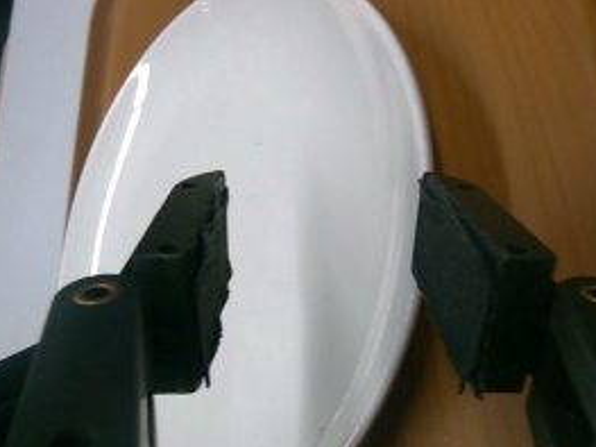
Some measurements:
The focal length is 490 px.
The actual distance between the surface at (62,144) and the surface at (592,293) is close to thirty-six centimetres.
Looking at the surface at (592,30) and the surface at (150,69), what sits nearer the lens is the surface at (592,30).
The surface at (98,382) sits six centimetres from the camera.
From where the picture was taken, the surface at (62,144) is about thirty-five centimetres away.
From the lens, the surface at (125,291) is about seven centimetres away.
